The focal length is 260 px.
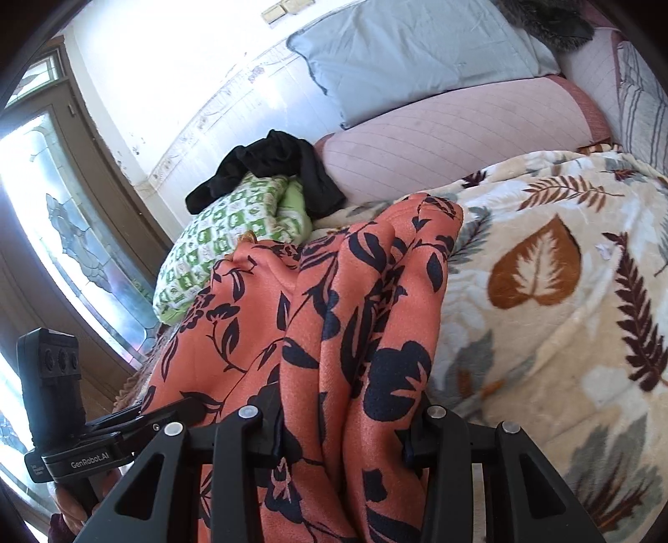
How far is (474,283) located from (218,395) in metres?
0.274

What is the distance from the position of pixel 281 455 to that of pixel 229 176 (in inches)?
26.22

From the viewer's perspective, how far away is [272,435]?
0.072 m

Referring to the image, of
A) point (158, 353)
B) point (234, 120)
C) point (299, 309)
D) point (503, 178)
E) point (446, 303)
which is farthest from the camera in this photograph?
point (234, 120)

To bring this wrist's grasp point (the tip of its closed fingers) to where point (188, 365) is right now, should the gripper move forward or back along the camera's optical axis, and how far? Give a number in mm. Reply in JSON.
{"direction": "forward", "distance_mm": 27}

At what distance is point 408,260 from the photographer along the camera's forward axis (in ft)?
0.357

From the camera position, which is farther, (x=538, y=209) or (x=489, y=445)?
(x=538, y=209)

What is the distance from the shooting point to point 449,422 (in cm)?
7.1

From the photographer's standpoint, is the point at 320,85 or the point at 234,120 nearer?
the point at 320,85

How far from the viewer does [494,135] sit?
0.358 meters

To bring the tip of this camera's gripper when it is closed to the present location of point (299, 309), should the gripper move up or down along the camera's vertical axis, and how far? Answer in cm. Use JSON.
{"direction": "up", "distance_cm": 3.1}

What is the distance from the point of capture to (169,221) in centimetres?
105.7

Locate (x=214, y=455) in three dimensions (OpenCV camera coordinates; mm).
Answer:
(-36, 46, 56)

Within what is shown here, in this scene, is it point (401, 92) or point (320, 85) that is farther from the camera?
point (320, 85)

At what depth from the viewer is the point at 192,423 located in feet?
0.455

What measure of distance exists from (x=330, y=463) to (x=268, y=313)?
124mm

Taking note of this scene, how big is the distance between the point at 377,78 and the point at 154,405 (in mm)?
710

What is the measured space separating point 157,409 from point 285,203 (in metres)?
0.516

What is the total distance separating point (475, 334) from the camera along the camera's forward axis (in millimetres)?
221

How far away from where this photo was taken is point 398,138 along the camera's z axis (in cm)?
44.3

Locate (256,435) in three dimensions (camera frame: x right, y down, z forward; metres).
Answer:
(-0.027, 0.047, 0.073)

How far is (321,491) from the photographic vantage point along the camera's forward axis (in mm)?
65

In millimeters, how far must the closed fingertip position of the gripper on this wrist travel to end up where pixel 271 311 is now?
74

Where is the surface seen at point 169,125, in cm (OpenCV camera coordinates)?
(-72.3, -71.9, 73.4)

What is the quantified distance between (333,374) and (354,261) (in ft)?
0.154

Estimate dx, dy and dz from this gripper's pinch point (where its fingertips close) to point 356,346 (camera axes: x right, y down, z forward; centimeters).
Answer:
(0.5, -1.8, -4.1)

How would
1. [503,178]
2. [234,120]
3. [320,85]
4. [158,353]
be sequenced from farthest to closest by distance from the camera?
[234,120]
[158,353]
[320,85]
[503,178]
